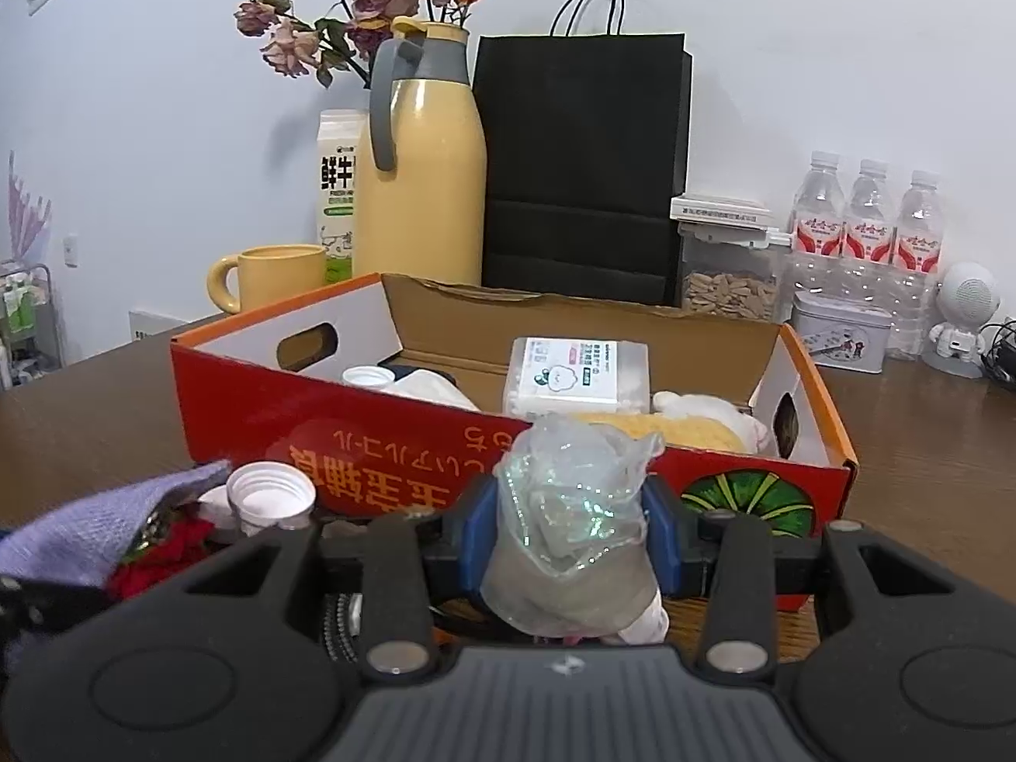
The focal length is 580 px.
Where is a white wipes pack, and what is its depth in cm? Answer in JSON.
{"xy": [581, 374], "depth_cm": 33.4}
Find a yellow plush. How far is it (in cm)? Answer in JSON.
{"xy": [694, 424], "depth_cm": 24.1}
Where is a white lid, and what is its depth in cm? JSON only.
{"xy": [271, 494], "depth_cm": 22.3}
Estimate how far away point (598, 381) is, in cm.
33.0
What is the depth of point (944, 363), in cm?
58.2
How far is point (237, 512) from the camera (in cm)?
20.8
